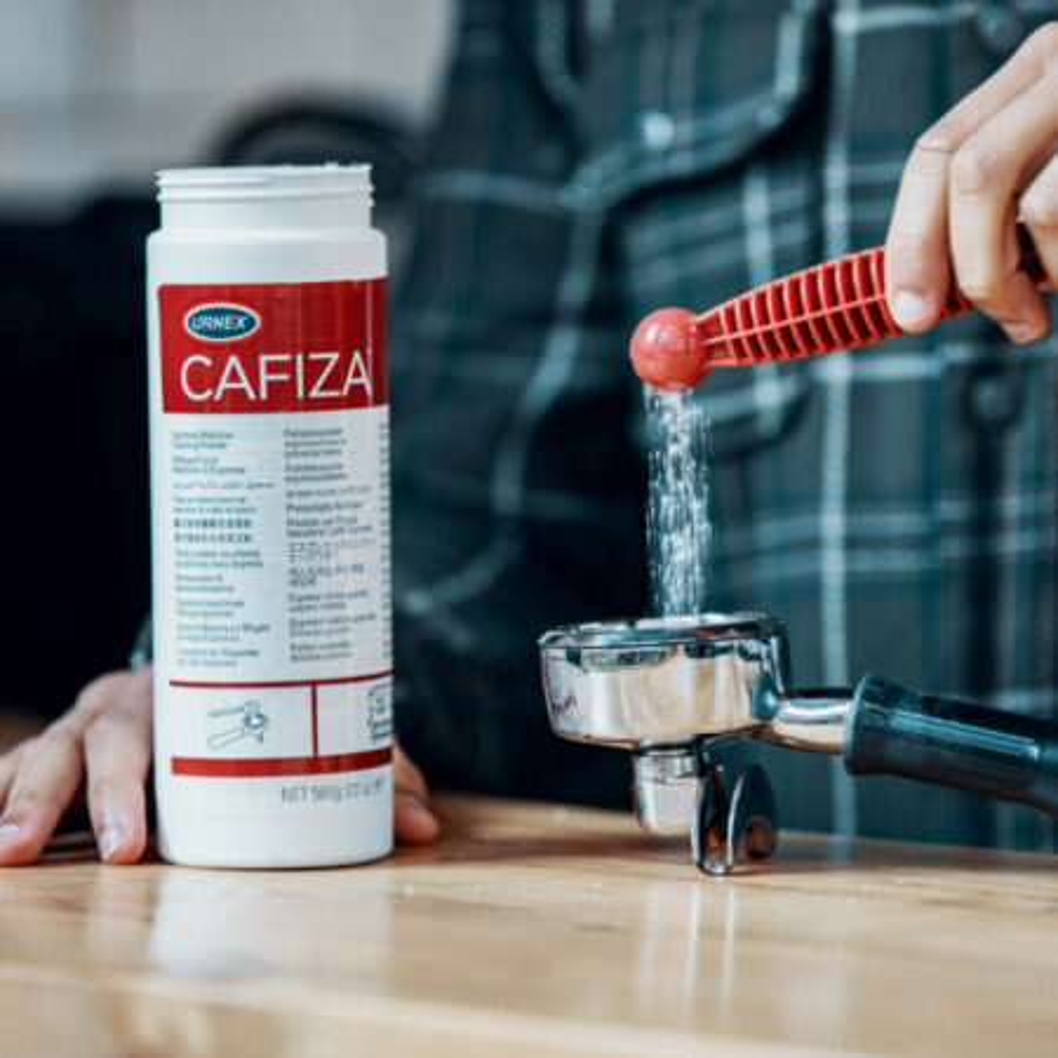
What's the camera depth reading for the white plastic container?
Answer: approximately 0.859m
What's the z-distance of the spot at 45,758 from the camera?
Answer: approximately 0.931m
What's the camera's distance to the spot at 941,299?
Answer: approximately 0.874m
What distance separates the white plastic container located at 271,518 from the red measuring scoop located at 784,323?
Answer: approximately 0.157m
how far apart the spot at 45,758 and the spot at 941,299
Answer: approximately 0.305m
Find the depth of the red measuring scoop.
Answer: approximately 0.869m
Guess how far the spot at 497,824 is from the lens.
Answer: approximately 0.982m
